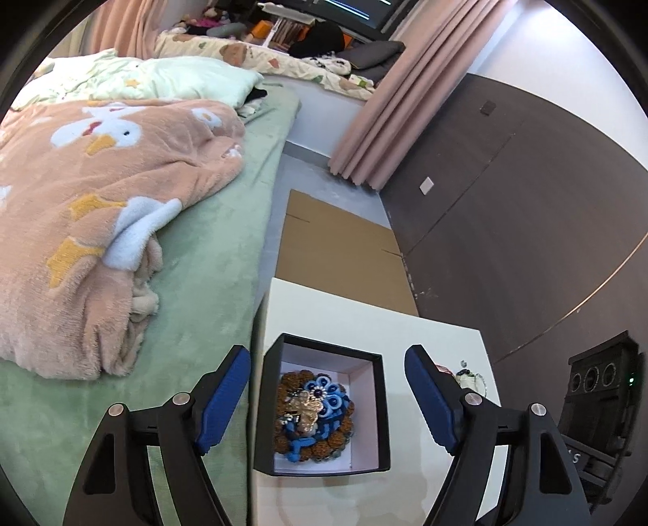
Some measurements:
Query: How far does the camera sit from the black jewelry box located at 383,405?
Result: 20 centimeters
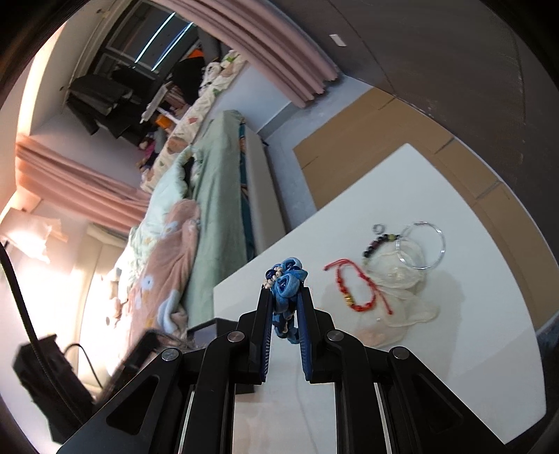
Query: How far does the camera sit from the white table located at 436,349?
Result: 14 centimeters
